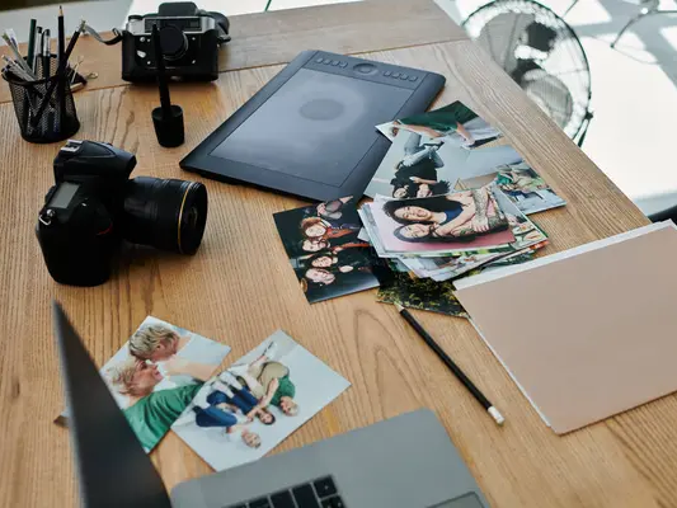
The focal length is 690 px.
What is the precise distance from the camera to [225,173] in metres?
1.05

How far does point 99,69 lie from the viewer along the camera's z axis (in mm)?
1327

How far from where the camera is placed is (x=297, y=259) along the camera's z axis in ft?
3.03

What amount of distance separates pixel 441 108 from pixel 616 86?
172 cm

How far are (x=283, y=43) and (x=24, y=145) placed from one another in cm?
55

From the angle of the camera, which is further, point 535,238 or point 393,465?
point 535,238

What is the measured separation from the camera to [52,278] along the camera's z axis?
886mm

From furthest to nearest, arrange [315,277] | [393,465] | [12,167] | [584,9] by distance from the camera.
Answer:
[584,9] → [12,167] → [315,277] → [393,465]

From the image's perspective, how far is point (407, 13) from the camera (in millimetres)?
1504

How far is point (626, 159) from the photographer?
2.31 m

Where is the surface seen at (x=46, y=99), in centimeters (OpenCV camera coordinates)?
(-46, -25, 108)

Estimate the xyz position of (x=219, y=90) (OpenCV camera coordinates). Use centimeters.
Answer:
(-22, -30, 127)

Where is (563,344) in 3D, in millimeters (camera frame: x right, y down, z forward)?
(263, 106, 807)

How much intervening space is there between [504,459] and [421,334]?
0.58ft

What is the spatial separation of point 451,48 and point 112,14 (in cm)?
182

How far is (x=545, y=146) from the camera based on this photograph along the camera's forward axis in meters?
1.12

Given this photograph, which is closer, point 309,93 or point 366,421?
point 366,421

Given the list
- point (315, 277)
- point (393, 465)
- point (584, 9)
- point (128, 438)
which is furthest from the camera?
point (584, 9)

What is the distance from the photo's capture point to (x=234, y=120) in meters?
1.17

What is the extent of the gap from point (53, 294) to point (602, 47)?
2614 mm

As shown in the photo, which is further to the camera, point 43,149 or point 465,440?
point 43,149

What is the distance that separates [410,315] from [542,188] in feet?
1.11

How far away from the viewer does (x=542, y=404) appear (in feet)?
2.44
